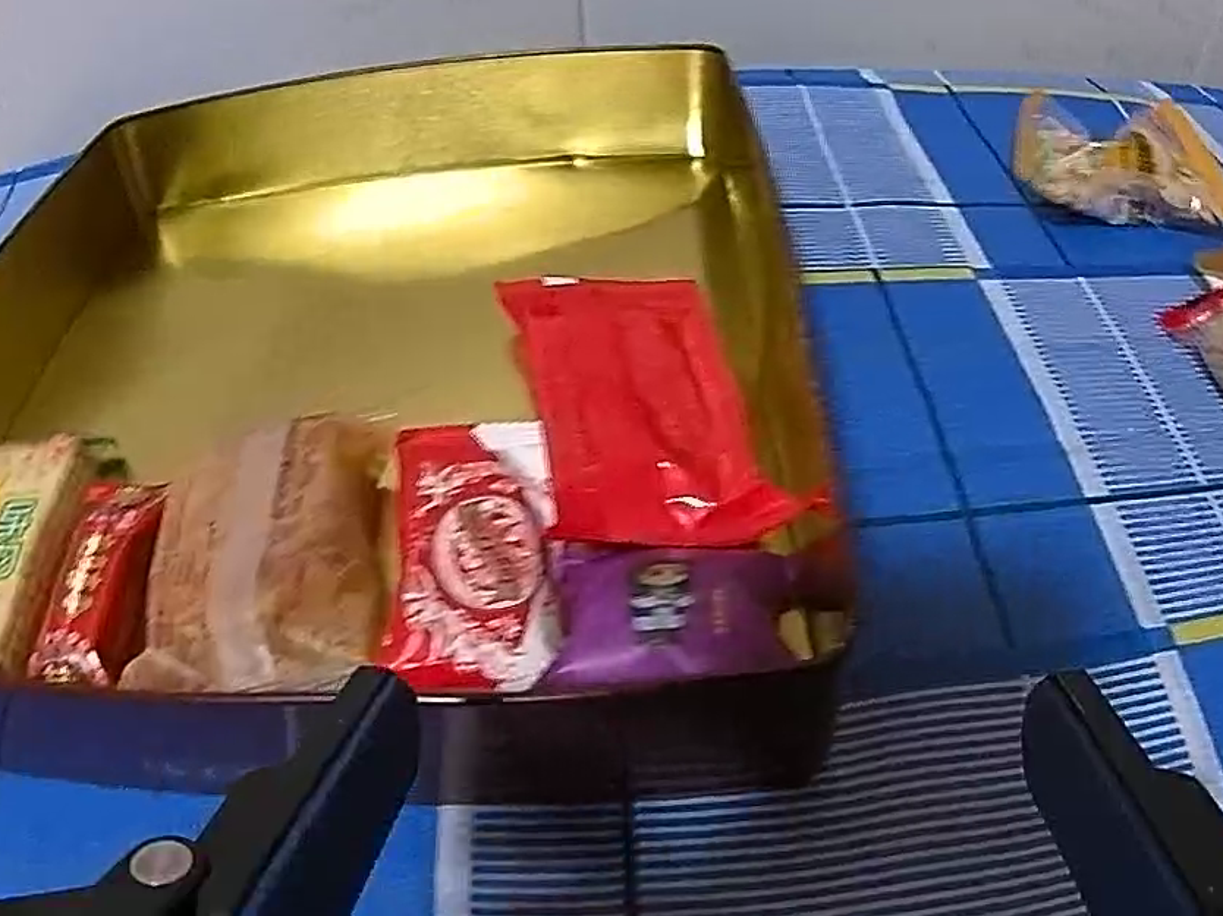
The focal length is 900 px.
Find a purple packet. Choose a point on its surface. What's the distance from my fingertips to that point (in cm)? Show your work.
Where the fingertips would meet: at (716, 659), depth ≈ 13.1 cm
Purple packet: at (640, 613), depth ≈ 16.7 cm
Forward = object depth - fingertip depth = 16.7 - 13.1 = 3.6 cm
Right of the fingertips ≈ -1.4 cm
Down from the fingertips ≈ 0.1 cm
Straight-line distance = √(forward² + right² + down²) = √(3.6² + (-1.4)² + 0.1²) = 3.9 cm
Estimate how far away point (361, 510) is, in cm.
20.2
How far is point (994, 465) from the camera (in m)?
0.247
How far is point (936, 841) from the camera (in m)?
0.170
